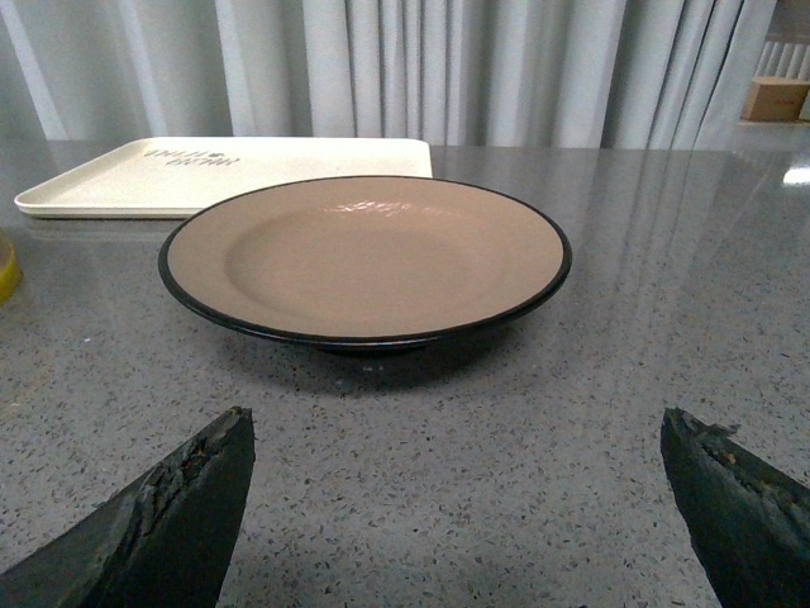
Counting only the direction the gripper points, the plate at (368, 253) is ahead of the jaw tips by 23.0 centimetres.
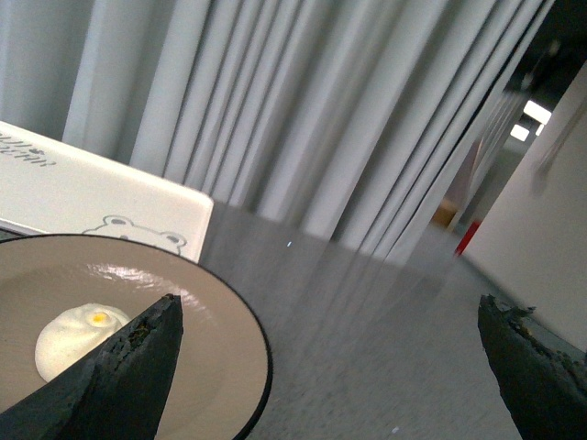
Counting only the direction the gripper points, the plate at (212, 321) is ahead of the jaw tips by 14.4 centimetres.
